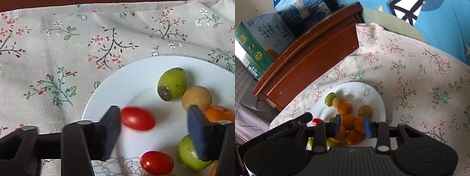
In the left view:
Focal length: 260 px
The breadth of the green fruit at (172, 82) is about 1.1 inches.
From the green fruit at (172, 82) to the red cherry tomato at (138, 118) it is 1.9 inches.
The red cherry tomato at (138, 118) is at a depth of 8.3 inches.
